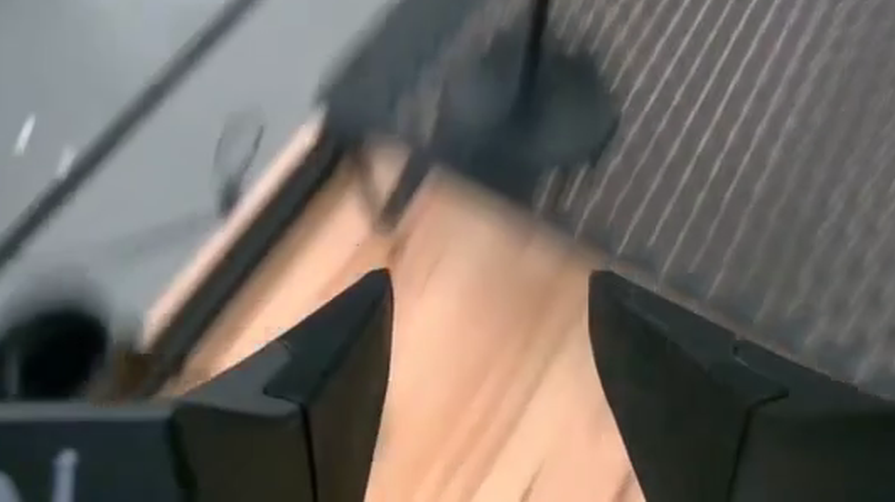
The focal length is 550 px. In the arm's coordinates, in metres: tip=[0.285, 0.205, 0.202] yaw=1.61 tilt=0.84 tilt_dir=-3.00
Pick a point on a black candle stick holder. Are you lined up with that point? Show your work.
Black candle stick holder: pixel (543, 81)
Going straight down, the gripper lands at: (511, 417)
Error right in the picture: about 0.020 m
Error up in the picture: about 0.097 m
Picture right, in the arm's axes = (cos(yaw), sin(yaw)) = (cos(1.61), sin(1.61)) = (-0.039, 0.999)
Picture up, in the arm's axes = (-sin(yaw), cos(yaw)) = (-0.999, -0.039)
Move = error right * picture right + error up * picture up = 0.020 * (-0.039, 0.999) + 0.097 * (-0.999, -0.039) = (-0.098, 0.016) m
New position = tip + move = (0.285, 0.205) + (-0.098, 0.016) = (0.187, 0.221) m
Distance to move = sqrt((-0.098)^2 + 0.016^2) = 0.099 m
Lined up (within 0.02 m)? 0.099 >= 0.02, so no
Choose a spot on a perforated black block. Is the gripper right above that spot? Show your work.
Perforated black block: pixel (779, 117)
Going straight down, the gripper lands at: (511, 417)
Error right in the picture: about 0.107 m
Error up in the picture: about 0.088 m
Picture right, in the arm's axes = (cos(yaw), sin(yaw)) = (cos(1.61), sin(1.61)) = (-0.039, 0.999)
Picture up, in the arm's axes = (-sin(yaw), cos(yaw)) = (-0.999, -0.039)
Move = error right * picture right + error up * picture up = 0.107 * (-0.039, 0.999) + 0.088 * (-0.999, -0.039) = (-0.092, 0.103) m
New position = tip + move = (0.285, 0.205) + (-0.092, 0.103) = (0.193, 0.308) m
Distance to move = sqrt((-0.092)^2 + 0.103^2) = 0.138 m
Lined up (within 0.02 m)? 0.138 >= 0.02, so no
